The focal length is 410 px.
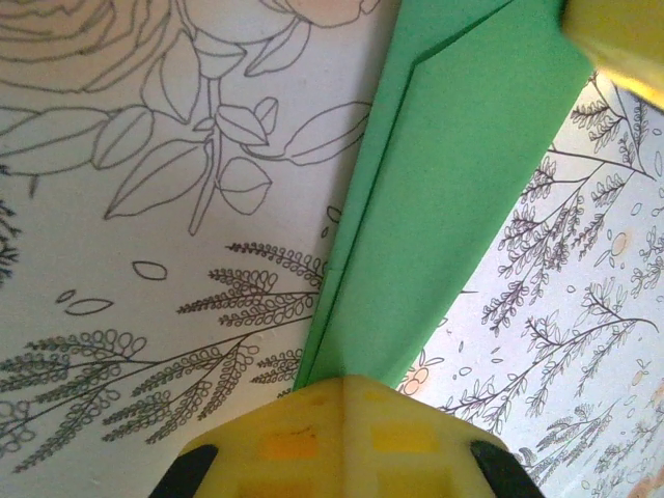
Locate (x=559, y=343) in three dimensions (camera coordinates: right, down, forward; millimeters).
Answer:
(79, 33, 142)

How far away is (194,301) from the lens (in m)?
0.070

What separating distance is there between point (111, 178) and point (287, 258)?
3.2 cm

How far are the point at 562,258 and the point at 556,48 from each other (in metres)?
0.063

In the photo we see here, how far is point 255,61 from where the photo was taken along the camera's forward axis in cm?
6.4

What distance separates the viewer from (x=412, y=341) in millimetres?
102

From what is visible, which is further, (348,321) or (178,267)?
(348,321)

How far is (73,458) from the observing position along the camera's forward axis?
67 millimetres

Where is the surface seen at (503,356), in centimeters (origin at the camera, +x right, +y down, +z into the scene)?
(5.3, 3.3, 12.6)

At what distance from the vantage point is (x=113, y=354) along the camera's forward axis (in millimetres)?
66

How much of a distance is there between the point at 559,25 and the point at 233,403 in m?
0.112

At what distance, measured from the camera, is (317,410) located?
0.244ft

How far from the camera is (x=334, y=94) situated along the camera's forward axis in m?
0.073

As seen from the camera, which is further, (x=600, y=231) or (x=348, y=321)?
(x=600, y=231)

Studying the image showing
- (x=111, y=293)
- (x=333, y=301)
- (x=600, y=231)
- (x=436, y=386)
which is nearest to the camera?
(x=111, y=293)

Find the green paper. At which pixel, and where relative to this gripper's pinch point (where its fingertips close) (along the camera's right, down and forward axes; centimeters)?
(446,206), offset (2.4, -4.4, 0.1)

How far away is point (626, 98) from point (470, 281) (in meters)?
0.076

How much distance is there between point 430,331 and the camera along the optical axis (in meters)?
0.104
